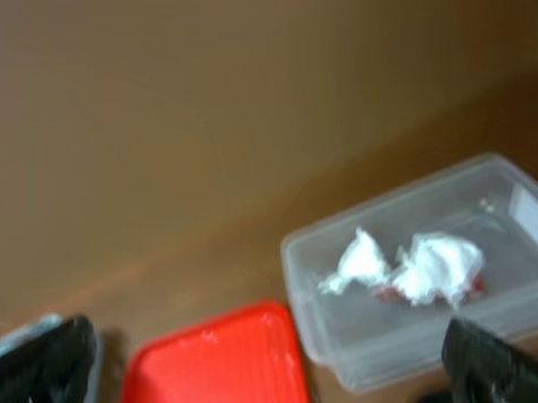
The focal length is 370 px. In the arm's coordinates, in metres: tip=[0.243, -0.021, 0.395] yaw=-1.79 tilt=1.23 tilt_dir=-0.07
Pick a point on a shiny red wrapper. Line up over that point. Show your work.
Shiny red wrapper: pixel (390, 293)
Where the gripper would land: below the picture
Error right in the picture ≈ 0.016 m
Error up in the picture ≈ 0.210 m
Picture right, in the arm's axes = (cos(yaw), sin(yaw)) = (cos(-1.79), sin(-1.79)) = (-0.217, -0.976)
Picture up, in the arm's axes = (-sin(yaw), cos(yaw)) = (0.976, -0.217)
Move = error right × picture right + error up × picture up = 0.016 × (-0.217, -0.976) + 0.210 × (0.976, -0.217) = (0.201, -0.061) m
Target = tip + move = (0.243, -0.021) + (0.201, -0.061) = (0.444, -0.082) m
Distance to move = √(0.201² + (-0.061)²) = 0.210 m
Lined up before the move (within 0.02 m)? 0.210 ≥ 0.02, so no
